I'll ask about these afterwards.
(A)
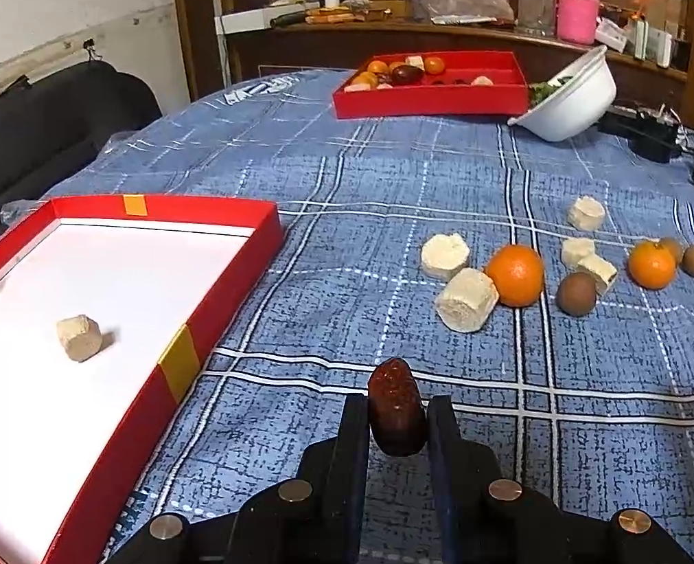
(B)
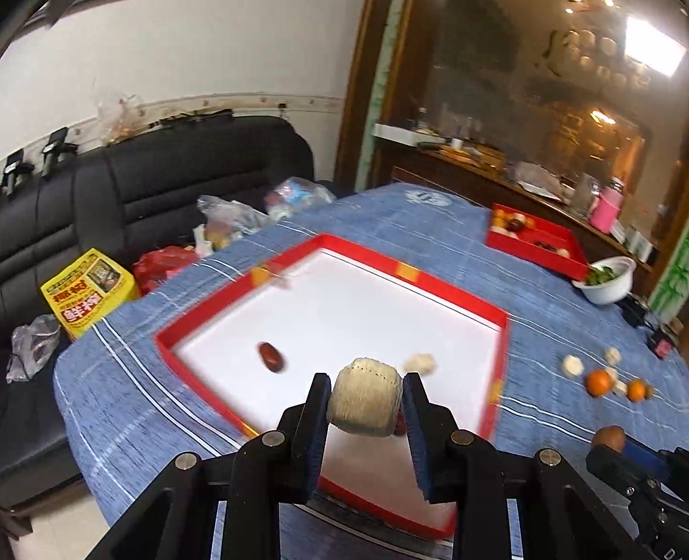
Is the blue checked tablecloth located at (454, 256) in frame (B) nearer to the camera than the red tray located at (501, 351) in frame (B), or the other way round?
The red tray, by the look of it.
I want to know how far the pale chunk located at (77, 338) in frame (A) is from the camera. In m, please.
I'd say 0.188 metres.
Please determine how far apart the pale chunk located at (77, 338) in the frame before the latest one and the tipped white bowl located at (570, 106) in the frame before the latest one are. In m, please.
About 0.437 metres.
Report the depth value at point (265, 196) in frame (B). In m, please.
1.075 metres or so.
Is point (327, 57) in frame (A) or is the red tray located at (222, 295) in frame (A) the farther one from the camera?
Point (327, 57) in frame (A), by depth.
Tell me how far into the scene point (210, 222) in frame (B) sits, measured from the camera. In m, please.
Close to 0.865 metres.
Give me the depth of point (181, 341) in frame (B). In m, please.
Somewhere near 0.225 metres.
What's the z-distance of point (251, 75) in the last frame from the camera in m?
It's roughly 1.082 metres from the lens.
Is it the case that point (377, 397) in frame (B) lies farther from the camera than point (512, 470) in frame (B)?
Yes.
